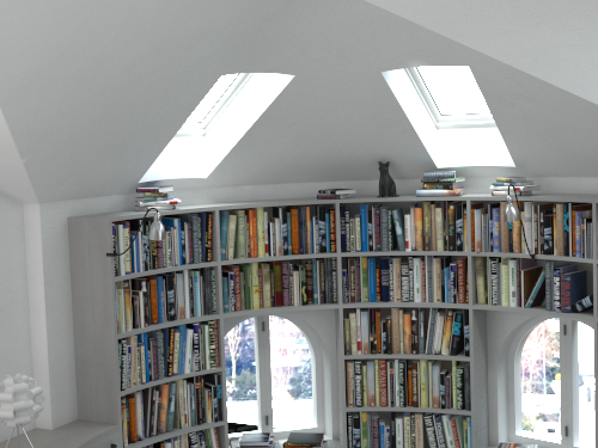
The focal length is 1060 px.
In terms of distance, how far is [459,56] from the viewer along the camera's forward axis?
649cm

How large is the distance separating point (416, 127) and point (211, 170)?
1483 millimetres

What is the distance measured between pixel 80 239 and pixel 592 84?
3.92 m

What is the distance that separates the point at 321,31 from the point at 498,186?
1889 millimetres

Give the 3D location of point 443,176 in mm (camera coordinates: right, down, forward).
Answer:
(1020, -341, 7623)

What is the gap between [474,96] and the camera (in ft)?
67.7

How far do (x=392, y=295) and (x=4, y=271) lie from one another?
2859mm

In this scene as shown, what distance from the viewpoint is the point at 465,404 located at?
7727mm

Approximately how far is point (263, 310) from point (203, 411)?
2.76ft

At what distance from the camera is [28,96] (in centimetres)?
511

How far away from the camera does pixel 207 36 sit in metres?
5.72

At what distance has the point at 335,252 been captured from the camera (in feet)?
25.6

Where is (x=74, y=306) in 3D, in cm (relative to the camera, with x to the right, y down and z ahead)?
(-149, 55, 697)

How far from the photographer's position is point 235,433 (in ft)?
50.8

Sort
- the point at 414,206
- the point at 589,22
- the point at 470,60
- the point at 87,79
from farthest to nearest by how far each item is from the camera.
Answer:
the point at 414,206, the point at 470,60, the point at 87,79, the point at 589,22

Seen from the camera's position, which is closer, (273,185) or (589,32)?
(589,32)

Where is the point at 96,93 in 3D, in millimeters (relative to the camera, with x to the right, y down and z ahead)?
(-1076, -692, 5566)

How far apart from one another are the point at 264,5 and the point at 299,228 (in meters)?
2.33

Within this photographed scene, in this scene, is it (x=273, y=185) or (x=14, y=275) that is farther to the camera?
(x=273, y=185)

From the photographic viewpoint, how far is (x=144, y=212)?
23.5 ft

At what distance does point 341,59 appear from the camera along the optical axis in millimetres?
6681

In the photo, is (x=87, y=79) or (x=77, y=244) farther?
(x=77, y=244)

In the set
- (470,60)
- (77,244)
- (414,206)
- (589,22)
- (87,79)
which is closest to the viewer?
(589,22)
